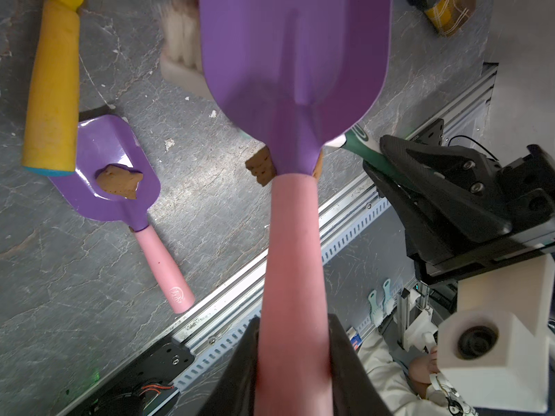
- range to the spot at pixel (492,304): 11.6 cm.
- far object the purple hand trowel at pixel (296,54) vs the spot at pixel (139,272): The spot at pixel (139,272).
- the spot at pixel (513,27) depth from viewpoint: 43.3 cm.
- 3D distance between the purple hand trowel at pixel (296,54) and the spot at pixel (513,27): 66.6 cm.
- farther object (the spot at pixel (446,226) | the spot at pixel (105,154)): The spot at pixel (105,154).
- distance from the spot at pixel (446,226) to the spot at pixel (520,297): 4.4 cm.
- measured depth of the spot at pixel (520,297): 10.6 cm.
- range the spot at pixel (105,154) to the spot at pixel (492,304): 29.1 cm.
